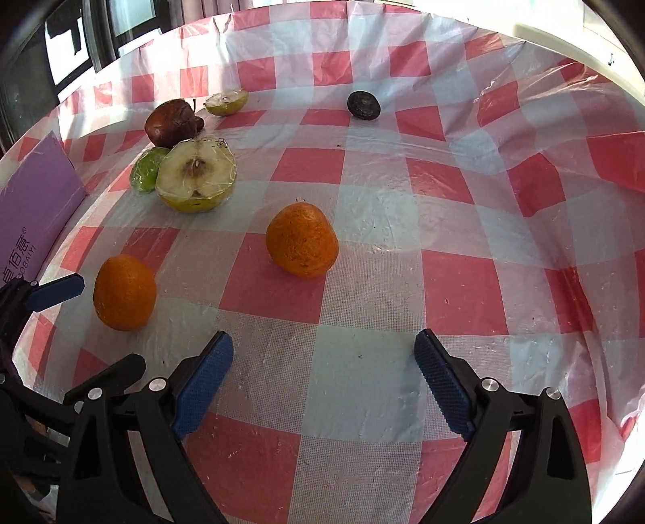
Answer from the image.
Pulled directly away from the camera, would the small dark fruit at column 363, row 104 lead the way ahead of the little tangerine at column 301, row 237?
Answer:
yes
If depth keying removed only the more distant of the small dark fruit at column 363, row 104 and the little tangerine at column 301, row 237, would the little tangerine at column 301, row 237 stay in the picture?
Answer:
yes
